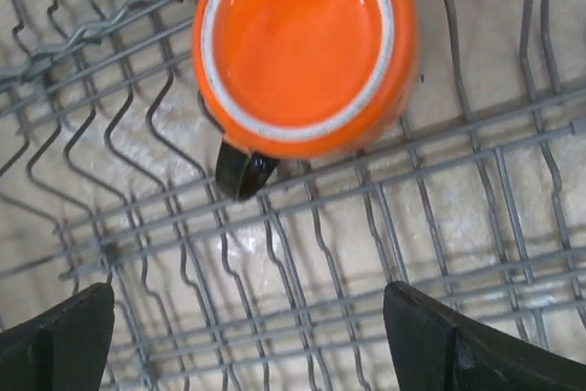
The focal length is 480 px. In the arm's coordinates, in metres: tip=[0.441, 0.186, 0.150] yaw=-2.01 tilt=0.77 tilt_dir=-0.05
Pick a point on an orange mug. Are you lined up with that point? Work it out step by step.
Orange mug: at (306, 54)
Spot straight below the gripper: (328, 228)
Gap right in the picture ≈ 0.009 m (as if seen from straight overhead; perspective puts the point's pixel left of the landing spot)
Gap up in the picture ≈ 0.078 m
Picture right, in the arm's axes = (cos(yaw), sin(yaw)) = (cos(-2.01), sin(-2.01)) = (-0.425, -0.905)
Picture up, in the arm's axes = (-sin(yaw), cos(yaw)) = (0.905, -0.425)
Move = gap right * picture right + gap up * picture up = 0.009 * (-0.425, -0.905) + 0.078 * (0.905, -0.425) = (0.067, -0.041) m
Target = tip + move = (0.441, 0.186) + (0.067, -0.041) = (0.508, 0.145) m
Length of the move = sqrt(0.067^2 + (-0.041)^2) = 0.079 m
Lined up (within 0.02 m)? 0.079 >= 0.02, so no
